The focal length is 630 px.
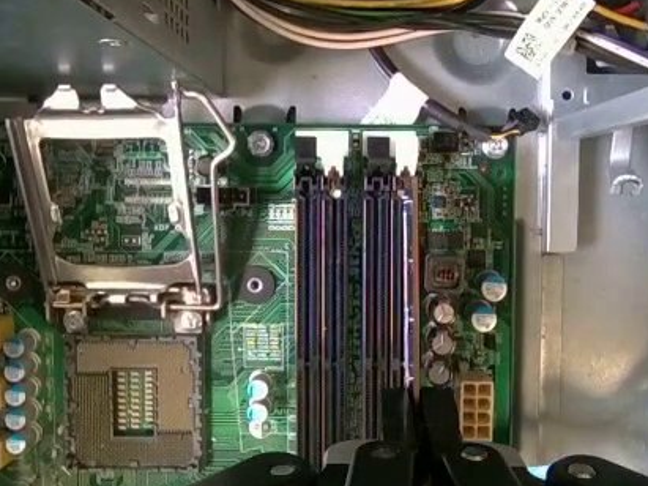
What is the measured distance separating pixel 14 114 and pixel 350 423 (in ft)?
0.46

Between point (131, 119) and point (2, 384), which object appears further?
point (2, 384)

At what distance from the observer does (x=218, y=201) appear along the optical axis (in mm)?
178

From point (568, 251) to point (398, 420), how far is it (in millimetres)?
89

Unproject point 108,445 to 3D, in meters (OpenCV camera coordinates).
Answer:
(-0.067, 0.063, 0.200)

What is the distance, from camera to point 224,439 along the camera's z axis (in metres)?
0.20

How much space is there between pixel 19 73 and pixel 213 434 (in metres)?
0.12

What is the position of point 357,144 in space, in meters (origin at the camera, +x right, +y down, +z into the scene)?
(0.010, -0.029, 0.182)

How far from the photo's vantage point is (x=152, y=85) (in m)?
0.16

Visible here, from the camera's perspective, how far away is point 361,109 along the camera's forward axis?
0.20 m

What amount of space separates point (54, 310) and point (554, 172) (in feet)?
0.53

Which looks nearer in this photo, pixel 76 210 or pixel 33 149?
pixel 33 149

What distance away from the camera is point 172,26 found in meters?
0.14

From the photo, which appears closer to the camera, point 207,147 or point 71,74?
point 71,74

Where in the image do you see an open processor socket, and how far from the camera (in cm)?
(133,395), 19.9 cm

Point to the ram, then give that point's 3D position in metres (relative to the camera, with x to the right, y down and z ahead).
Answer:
(407, 292), at (0.025, 0.015, 0.183)

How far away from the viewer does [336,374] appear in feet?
0.62

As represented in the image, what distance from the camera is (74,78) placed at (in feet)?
0.53

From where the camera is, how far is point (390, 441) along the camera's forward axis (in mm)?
136
